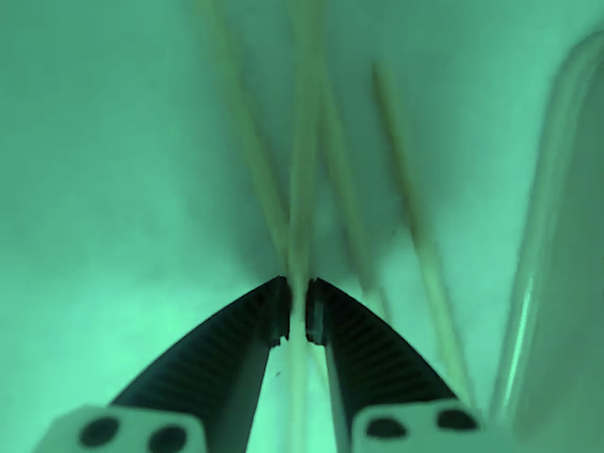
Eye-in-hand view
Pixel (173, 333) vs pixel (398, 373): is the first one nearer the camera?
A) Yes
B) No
B)
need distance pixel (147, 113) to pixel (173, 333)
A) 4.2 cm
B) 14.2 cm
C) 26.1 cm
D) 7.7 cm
D)
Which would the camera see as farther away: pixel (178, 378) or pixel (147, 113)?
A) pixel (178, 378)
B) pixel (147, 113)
B)
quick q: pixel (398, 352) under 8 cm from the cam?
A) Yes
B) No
B)
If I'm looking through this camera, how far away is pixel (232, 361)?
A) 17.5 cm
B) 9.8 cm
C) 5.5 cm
B)
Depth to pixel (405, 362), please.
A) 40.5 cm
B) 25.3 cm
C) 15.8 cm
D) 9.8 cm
D)
